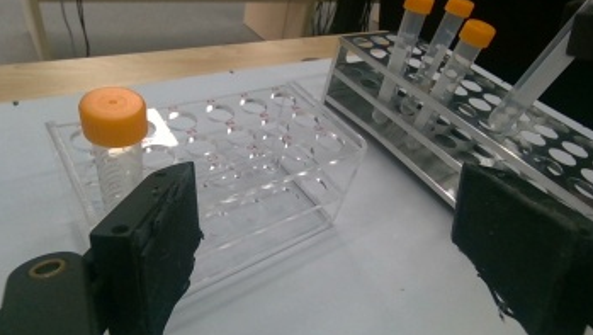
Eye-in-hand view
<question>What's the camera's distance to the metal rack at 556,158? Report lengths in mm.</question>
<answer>About 256 millimeters.</answer>
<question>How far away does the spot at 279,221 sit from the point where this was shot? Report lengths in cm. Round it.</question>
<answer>I'd estimate 22 centimeters.</answer>
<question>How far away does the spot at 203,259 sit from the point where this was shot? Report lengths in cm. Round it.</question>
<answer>Looks like 22 centimeters.</answer>
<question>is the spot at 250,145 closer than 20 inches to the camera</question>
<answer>yes</answer>
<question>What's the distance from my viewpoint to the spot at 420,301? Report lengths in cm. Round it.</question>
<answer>I'd estimate 23 centimeters.</answer>
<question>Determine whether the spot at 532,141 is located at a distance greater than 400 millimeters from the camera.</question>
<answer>no</answer>
